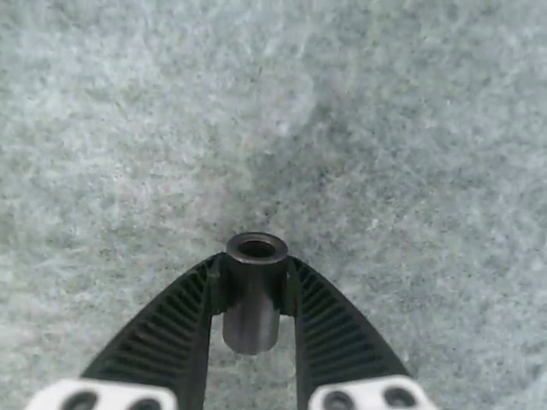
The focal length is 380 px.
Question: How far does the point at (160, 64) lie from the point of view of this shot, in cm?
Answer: About 12.3 cm

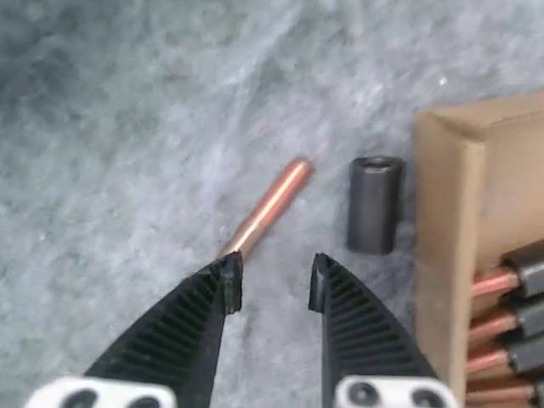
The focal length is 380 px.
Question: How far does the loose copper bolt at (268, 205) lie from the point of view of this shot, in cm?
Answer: About 14.0 cm

